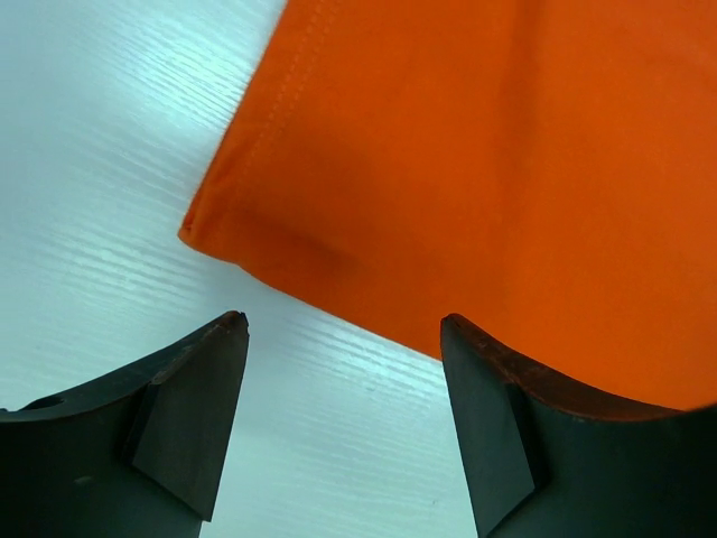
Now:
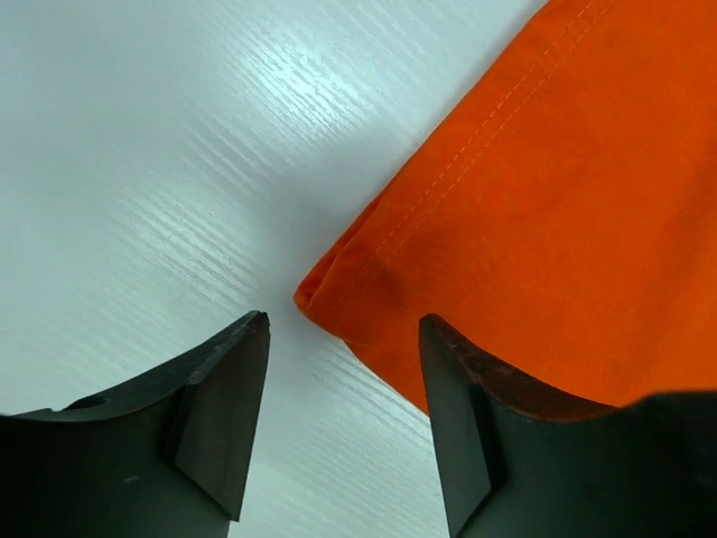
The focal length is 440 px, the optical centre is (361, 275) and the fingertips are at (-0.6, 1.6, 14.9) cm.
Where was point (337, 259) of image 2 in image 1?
[207, 190]
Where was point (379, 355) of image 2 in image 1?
[288, 277]
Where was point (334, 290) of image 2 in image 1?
[211, 218]
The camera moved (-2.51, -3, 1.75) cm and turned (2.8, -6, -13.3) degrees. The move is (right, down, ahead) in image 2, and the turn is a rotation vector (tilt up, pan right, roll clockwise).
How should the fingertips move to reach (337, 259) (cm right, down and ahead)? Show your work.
Match in image 1: (207, 190)
Lens distortion: small
With the camera's turn undone = (207, 190) rotated by (-2.8, 6, 13.3) degrees = (278, 187)
Disparity in y = 187 - 259 = -72 px
Pixels from centre = 187 - 275 = -88 px
Depth = (focal length * move down - pixels from centre * move ahead) / disparity = (440 * (-3) - (-88) * 1.75) / (-72) = (-1320 - (-154)) / (-72) = -1166 / (-72) = 16.2 cm
Right of the camera = (x - centre x) * depth / focal length = (337 - 361) * 16.2 / 440 = -0.9 cm
Down from the camera = (y - centre y) * depth / focal length = (259 - 275) * 16.2 / 440 = -0.6 cm
Offset = (right, down, depth) - fingertips = (-0.9, -0.6, 16.2) - (-0.6, 1.6, 14.9) = (-0.3, -2.2, 1.3) cm
Between the fingers? no
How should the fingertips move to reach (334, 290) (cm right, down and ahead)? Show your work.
Match in image 1: (211, 218)
Lens distortion: small
With the camera's turn undone = (211, 218) rotated by (-2.8, 6, 13.3) degrees = (275, 214)
Disparity in y = 214 - 290 = -76 px
Pixels from centre = 214 - 275 = -61 px
Depth = (focal length * move down - pixels from centre * move ahead) / disparity = (440 * (-3) - (-61) * 1.75) / (-76) = (-1320 - (-106.75)) / (-76) = -1213.25 / (-76) = 16.0 cm
Right of the camera = (x - centre x) * depth / focal length = (334 - 361) * 16.0 / 440 = -1.0 cm
Down from the camera = (y - centre y) * depth / focal length = (290 - 275) * 16.0 / 440 = 0.5 cm
Offset = (right, down, depth) - fingertips = (-1.0, 0.5, 16.0) - (-0.6, 1.6, 14.9) = (-0.4, -1.1, 1.1) cm
Between the fingers? maybe
